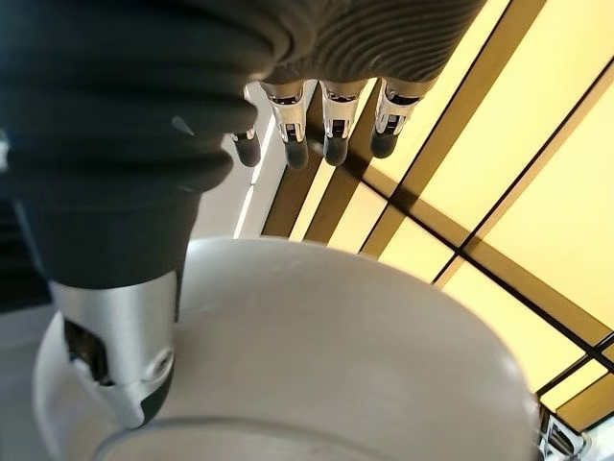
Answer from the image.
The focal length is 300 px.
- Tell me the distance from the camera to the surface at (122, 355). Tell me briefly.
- 0.065 m or so.
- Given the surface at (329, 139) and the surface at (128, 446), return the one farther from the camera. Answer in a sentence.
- The surface at (329, 139), it's more distant.
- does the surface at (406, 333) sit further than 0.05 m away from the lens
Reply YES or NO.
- YES
